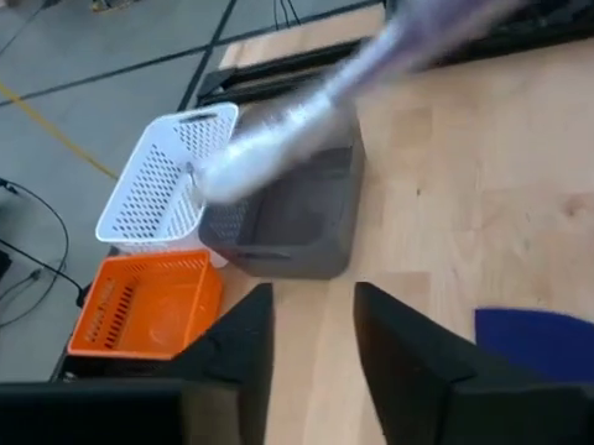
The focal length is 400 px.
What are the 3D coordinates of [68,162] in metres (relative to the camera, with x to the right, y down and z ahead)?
(-1.459, -0.383, 2.468)

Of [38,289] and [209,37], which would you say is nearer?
[38,289]

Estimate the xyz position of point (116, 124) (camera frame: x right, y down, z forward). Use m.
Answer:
(-1.155, -0.630, 2.502)

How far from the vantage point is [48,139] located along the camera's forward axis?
108.93 inches

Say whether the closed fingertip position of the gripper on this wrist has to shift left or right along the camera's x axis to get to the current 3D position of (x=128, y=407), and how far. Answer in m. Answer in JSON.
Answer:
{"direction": "left", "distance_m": 0.019}

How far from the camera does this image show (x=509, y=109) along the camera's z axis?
0.435 meters

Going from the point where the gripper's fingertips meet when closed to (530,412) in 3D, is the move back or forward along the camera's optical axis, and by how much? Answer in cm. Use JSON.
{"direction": "back", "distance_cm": 6.5}

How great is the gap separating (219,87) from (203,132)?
149mm

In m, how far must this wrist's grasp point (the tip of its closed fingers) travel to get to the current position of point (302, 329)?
0.284

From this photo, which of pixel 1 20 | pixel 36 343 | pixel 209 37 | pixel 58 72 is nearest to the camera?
pixel 36 343

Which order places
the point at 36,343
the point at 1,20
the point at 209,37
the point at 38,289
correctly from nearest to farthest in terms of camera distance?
the point at 36,343 → the point at 38,289 → the point at 209,37 → the point at 1,20

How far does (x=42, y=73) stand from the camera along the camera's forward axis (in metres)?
3.546

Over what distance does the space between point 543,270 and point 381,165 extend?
191 millimetres

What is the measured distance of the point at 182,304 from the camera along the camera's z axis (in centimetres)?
44.5

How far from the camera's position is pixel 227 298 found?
431mm

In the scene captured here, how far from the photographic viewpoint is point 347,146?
48.0 centimetres

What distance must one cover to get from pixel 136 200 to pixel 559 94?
0.489 metres

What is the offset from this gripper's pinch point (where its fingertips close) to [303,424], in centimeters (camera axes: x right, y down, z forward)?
(0.2, 15.0, 22.4)

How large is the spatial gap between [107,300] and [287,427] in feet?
0.825

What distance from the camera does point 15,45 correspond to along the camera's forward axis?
14.427 ft

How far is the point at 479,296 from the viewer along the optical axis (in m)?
0.341

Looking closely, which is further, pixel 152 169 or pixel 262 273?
pixel 152 169

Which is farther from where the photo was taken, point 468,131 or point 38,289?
point 38,289

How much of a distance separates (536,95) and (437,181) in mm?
140

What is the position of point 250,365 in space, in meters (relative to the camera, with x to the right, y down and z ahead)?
(-0.008, 0.024, 0.066)

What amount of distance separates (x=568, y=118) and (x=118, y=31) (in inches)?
150.07

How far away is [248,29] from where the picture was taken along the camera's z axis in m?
2.533
